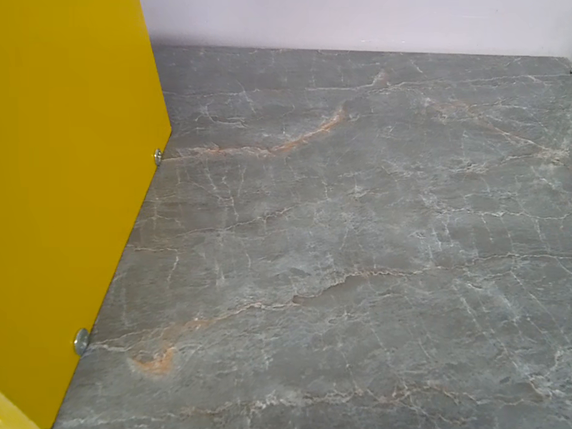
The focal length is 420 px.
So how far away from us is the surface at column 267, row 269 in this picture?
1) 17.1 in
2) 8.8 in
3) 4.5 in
2) 8.8 in
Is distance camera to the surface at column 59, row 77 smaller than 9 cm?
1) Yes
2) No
2) No
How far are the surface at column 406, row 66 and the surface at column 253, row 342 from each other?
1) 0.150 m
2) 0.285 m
2) 0.285 m
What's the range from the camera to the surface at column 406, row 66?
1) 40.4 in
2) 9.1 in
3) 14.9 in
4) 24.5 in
3) 14.9 in
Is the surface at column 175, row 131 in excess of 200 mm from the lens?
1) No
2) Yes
2) Yes
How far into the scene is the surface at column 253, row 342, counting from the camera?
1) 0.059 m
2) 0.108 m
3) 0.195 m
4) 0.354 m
3) 0.195 m
